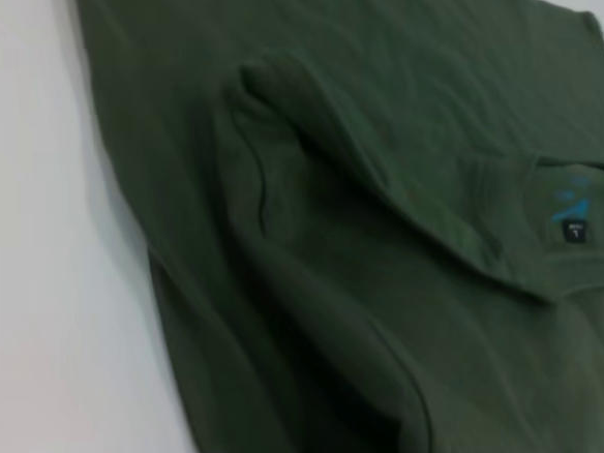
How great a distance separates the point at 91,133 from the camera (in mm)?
232

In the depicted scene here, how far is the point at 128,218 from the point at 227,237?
0.035 meters

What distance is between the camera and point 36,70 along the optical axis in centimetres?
23.6

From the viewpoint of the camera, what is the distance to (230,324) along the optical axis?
0.210 metres

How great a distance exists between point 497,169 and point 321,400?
0.647ft

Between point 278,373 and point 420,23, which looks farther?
point 420,23

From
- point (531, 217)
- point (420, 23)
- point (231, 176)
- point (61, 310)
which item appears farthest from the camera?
point (420, 23)

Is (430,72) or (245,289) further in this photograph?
(430,72)

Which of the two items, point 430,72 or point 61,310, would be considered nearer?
point 61,310

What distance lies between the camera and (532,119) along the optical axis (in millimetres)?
417

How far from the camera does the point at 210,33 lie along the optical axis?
0.297 metres

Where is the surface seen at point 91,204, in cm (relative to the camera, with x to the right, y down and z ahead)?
(-7.2, -0.8, 21.4)

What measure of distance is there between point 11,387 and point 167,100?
0.425 ft

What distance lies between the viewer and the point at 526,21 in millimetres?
516

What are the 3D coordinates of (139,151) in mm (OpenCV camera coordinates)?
(-61, -28, 234)

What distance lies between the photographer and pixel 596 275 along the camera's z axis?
34.1 cm

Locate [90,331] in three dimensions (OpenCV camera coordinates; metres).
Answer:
(-0.064, 0.032, 0.189)

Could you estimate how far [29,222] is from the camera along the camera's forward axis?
199 millimetres

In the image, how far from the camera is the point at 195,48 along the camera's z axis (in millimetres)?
285

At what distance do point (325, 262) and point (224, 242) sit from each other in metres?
0.044

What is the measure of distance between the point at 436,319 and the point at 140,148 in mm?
136

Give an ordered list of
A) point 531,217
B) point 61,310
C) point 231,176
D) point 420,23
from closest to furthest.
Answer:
1. point 61,310
2. point 231,176
3. point 531,217
4. point 420,23

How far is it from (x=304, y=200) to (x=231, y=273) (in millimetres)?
53
